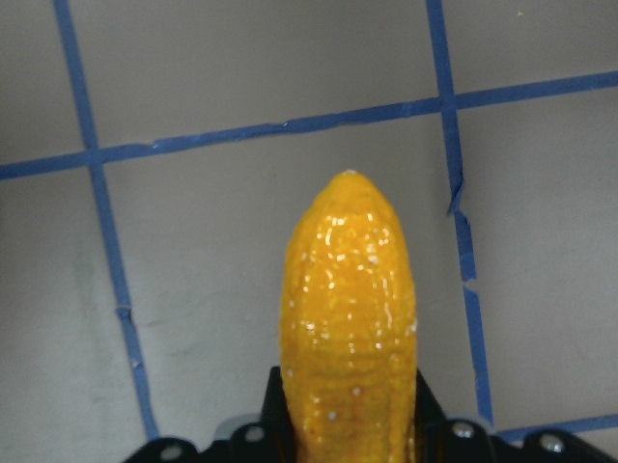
**Question:** Give me the range from the camera to the surface at column 543, row 223.
**Answer:** That's 12 inches.

**Question:** Give the depth of the surface at column 582, row 99 relative to the camera.
**Answer:** Its depth is about 11 inches.

**Question:** In this picture, how far from the camera is the surface at column 292, row 66?
**Answer:** I'd estimate 11 inches.

**Question:** How far away from the viewer does the surface at column 228, row 339 sit?
**Answer:** The depth is 12 inches.

**Question:** How far from the camera would you say the surface at column 521, row 308 is?
**Answer:** It's about 12 inches away.

**Question:** What depth would a depth sensor at the camera report for the surface at column 547, row 329?
**Answer:** The camera is 12 inches from the surface at column 547, row 329.

